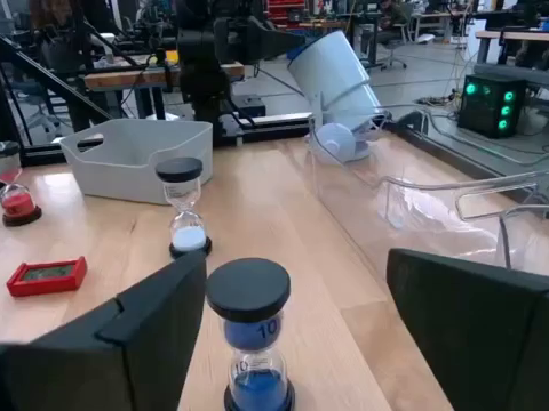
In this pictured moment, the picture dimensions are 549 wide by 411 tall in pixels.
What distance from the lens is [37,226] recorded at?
468mm

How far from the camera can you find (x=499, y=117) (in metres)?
3.322

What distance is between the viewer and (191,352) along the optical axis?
0.092 meters

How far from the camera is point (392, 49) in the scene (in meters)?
6.107

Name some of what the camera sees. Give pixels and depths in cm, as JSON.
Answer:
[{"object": "flat red card", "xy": [47, 275], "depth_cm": 35.4}]

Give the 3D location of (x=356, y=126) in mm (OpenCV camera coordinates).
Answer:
(128, -125, 586)

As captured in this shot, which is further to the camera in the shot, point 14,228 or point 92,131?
point 92,131

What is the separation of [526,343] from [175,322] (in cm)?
6.5

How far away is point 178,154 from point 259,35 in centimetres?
21.8

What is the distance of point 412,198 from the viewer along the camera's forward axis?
0.500m

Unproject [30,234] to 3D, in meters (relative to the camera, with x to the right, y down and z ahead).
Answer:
(-0.303, 0.036, 0.451)

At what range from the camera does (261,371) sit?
210 mm

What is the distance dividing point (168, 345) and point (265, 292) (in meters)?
0.119

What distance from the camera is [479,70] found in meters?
3.536

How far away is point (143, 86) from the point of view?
1.887m

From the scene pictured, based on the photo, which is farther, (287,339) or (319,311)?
(319,311)

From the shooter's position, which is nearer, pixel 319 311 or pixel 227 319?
pixel 227 319

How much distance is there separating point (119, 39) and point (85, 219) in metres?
2.215
